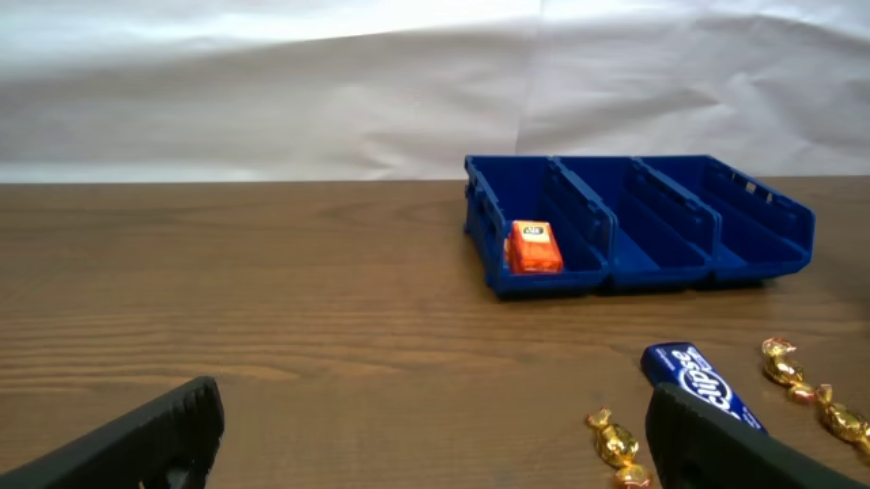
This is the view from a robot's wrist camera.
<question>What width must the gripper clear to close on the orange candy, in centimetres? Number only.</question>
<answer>4.6</answer>
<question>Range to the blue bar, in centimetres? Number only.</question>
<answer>29.0</answer>
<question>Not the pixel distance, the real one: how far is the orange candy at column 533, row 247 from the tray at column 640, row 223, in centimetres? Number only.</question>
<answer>16.3</answer>
